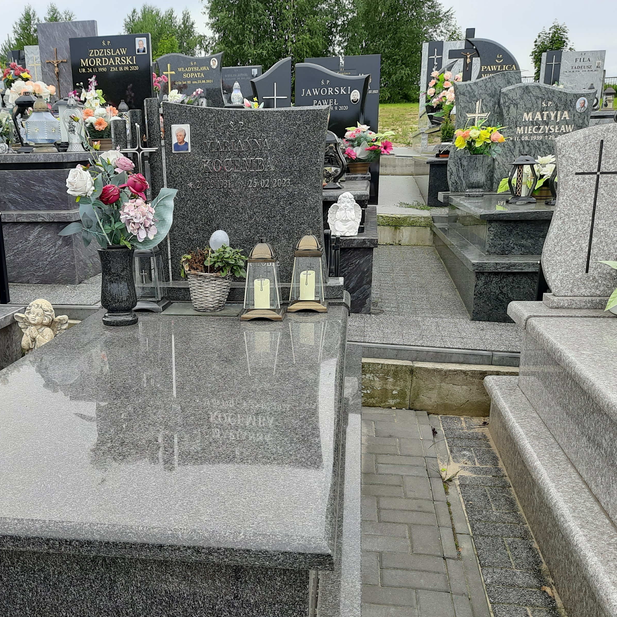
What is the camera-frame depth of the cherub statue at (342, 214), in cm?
439.4
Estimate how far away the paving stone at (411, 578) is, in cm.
230.4
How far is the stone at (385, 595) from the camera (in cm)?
222.7
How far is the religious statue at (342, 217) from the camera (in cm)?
439.4
